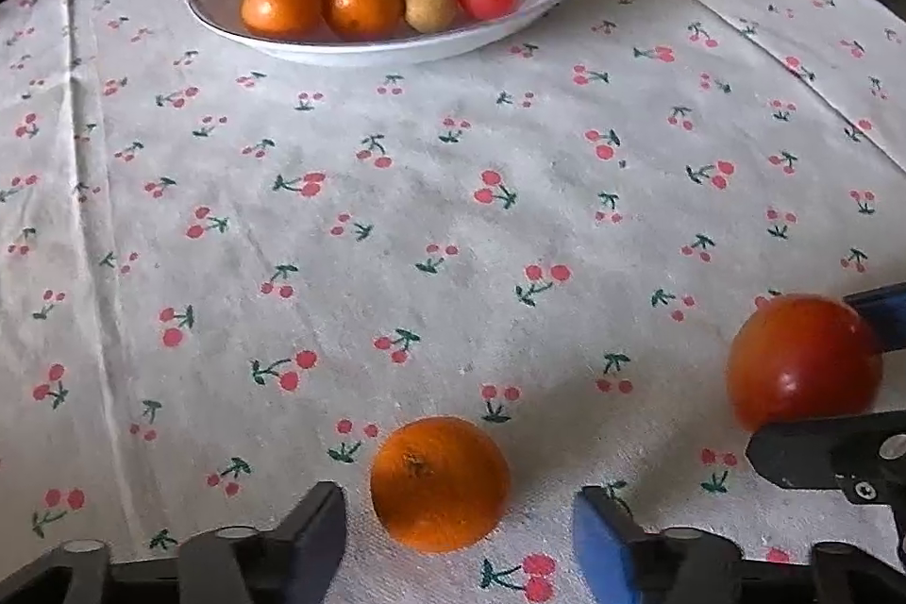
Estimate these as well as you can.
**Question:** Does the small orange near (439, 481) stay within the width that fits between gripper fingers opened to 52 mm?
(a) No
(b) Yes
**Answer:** (b)

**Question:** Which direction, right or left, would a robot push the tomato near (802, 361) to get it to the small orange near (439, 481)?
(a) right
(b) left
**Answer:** (b)

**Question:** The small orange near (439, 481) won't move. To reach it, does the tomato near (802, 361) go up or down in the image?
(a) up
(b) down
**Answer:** (b)

